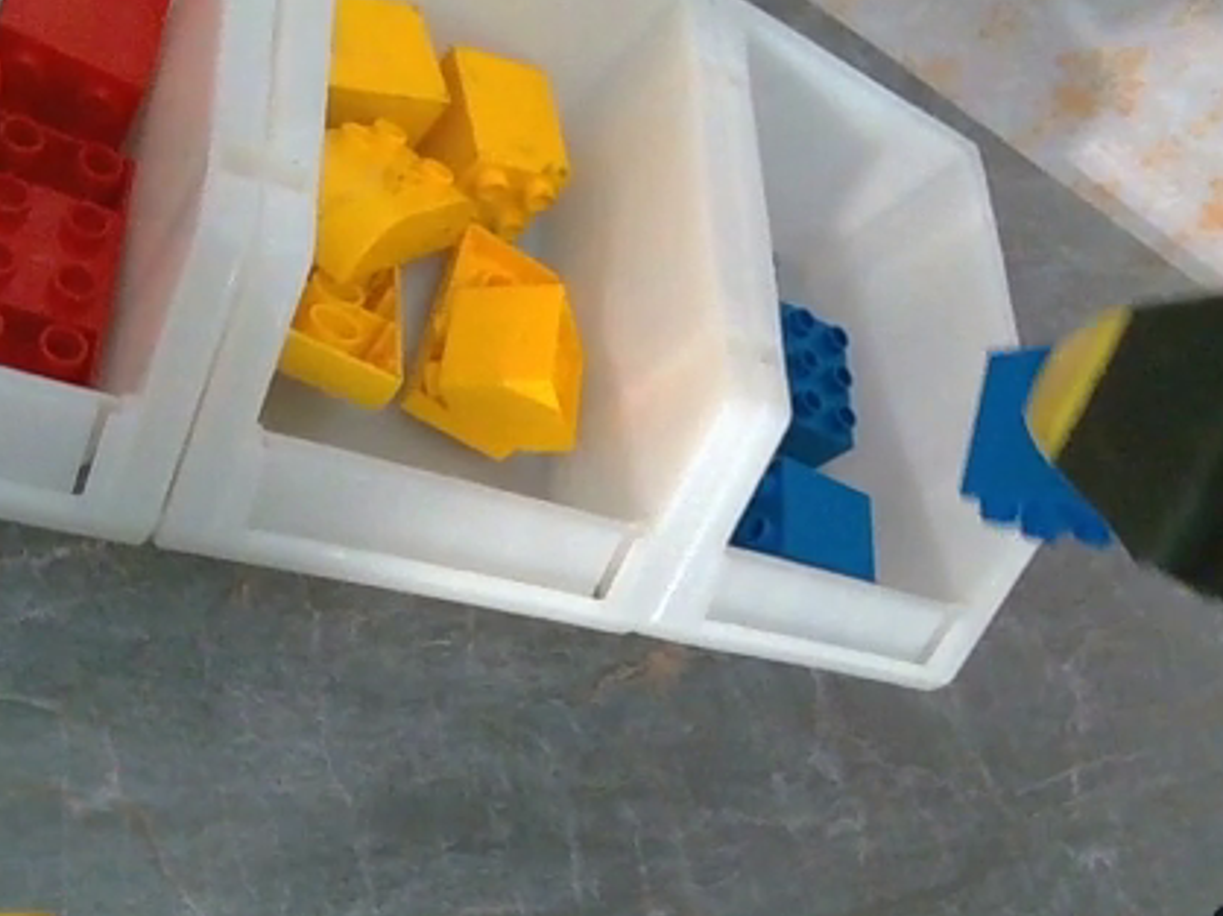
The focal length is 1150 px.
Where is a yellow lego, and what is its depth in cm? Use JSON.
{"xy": [495, 136], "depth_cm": 31.9}
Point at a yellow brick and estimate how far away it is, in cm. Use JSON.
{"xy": [390, 209], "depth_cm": 27.7}
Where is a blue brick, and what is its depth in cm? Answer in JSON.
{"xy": [1016, 487], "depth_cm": 26.1}
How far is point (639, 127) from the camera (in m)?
0.328
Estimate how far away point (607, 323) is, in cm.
32.3
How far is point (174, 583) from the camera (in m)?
0.258
